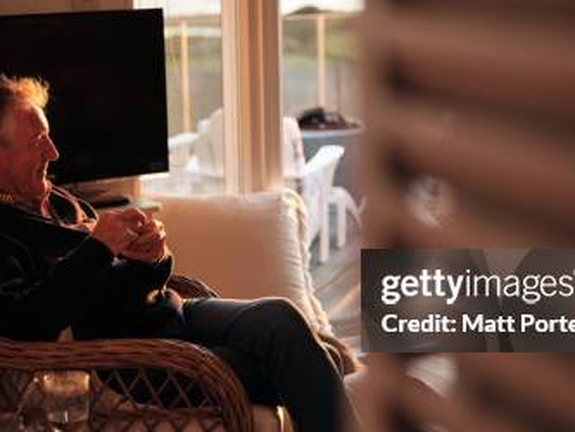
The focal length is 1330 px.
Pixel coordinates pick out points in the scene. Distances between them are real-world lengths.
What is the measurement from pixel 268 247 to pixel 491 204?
3820 millimetres

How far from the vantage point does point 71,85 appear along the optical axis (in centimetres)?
408

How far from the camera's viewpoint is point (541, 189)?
45 cm

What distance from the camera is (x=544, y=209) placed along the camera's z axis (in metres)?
0.45

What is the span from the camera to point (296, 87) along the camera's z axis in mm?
5221

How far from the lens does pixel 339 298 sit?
17.5ft

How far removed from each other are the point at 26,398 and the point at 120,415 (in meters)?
0.22

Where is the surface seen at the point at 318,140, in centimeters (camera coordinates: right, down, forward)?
(12, -29, 521)

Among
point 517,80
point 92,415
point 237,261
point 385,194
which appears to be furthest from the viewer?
point 237,261

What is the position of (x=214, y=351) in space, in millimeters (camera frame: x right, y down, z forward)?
(-167, 311, 3064)

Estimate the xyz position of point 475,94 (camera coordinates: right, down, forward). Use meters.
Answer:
(0.07, -0.04, 0.48)

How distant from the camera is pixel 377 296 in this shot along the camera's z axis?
628 millimetres

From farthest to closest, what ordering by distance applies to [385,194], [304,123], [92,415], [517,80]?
[304,123] → [92,415] → [385,194] → [517,80]

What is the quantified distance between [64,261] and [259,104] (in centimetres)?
201

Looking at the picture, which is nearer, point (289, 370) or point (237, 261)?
point (289, 370)

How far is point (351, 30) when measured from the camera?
5.26m

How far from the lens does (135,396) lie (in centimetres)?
295

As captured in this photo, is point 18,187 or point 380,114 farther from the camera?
point 18,187

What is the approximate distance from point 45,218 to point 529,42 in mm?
2724

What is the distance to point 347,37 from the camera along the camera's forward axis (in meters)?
5.28

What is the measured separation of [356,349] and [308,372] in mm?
2090

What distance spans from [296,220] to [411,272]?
3838 mm

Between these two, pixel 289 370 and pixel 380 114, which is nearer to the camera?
pixel 380 114
